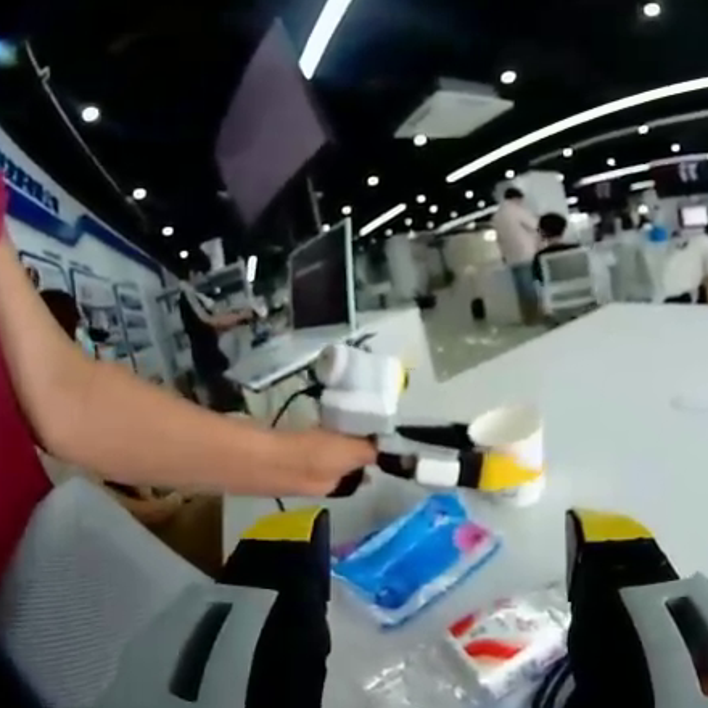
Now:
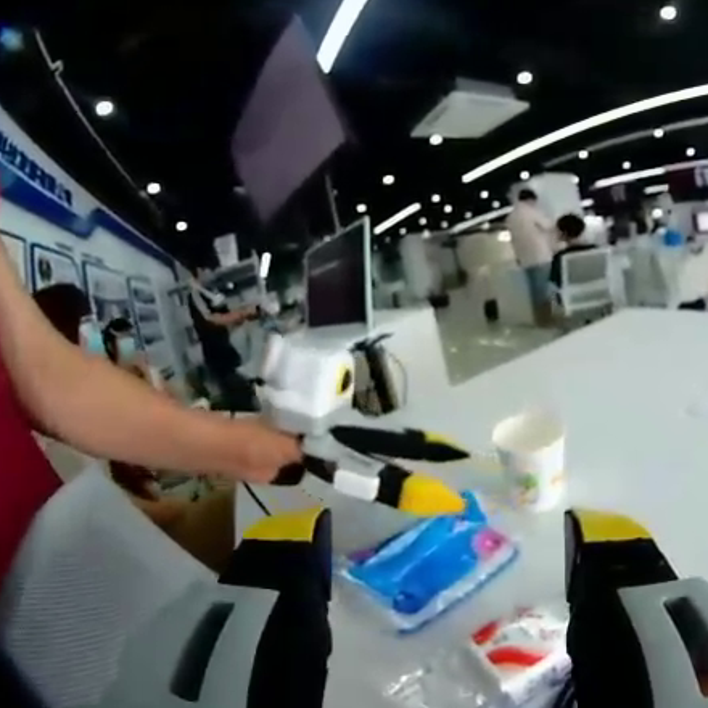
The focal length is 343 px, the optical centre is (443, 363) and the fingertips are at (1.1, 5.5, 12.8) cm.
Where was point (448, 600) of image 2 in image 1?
[430, 594]
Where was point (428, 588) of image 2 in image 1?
[411, 582]
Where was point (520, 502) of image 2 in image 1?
[500, 497]
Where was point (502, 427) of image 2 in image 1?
[481, 421]
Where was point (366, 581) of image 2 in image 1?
[347, 577]
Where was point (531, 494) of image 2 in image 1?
[511, 488]
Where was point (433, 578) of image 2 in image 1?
[415, 573]
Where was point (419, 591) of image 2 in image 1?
[401, 586]
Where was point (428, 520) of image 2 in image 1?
[409, 515]
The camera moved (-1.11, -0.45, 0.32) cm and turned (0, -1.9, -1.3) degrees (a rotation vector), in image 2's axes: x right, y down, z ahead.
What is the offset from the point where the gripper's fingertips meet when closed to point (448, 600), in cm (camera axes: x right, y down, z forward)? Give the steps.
Same point in image 1: (430, 594)
Lens distortion: too large to triangulate
Depth ≈ 22.2 cm
Right of the camera ≈ 0.4 cm
Down from the camera ≈ 18.7 cm
From the fingertips = (right, down, depth) - fingertips = (0.4, 18.7, 22.2) - (1.1, 5.5, 12.8) = (-0.7, 13.2, 9.4) cm
Would closing now pinch that exact spot? no
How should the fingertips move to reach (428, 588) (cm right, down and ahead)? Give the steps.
Same point in image 1: (411, 582)
Lens distortion: too large to triangulate
Depth ≈ 23.5 cm
Right of the camera ≈ -1.2 cm
Down from the camera ≈ 18.3 cm
From the fingertips = (right, down, depth) - fingertips = (-1.2, 18.3, 23.5) - (1.1, 5.5, 12.8) = (-2.3, 12.8, 10.7) cm
Would closing now pinch that exact spot? no
